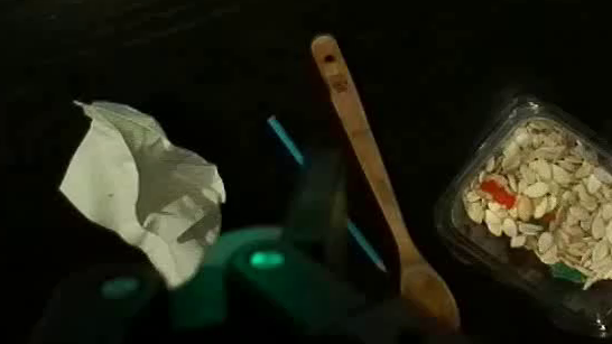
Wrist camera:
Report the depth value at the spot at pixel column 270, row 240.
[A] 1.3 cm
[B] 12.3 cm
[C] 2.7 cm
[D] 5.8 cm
B
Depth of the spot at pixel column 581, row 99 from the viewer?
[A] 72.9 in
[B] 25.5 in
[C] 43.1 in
B
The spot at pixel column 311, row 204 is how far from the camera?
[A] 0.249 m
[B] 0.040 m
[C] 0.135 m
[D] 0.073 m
C
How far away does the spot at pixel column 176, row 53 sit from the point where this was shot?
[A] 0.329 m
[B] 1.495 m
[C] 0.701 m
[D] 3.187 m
C
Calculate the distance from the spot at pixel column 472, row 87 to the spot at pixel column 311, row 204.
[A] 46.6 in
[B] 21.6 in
B
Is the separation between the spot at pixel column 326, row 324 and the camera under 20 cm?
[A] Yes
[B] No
A
